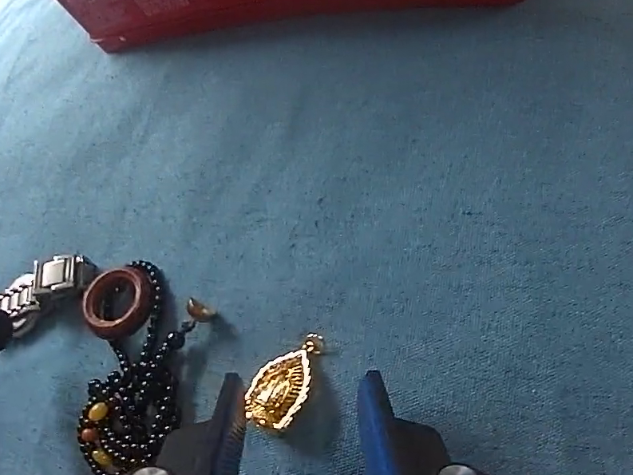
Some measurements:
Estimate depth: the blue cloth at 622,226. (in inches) approximately 4.8 inches
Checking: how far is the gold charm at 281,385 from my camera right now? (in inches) approximately 5.6 inches
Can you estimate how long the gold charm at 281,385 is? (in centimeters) approximately 3.2 centimeters
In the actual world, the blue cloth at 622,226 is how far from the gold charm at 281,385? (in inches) approximately 4.5 inches
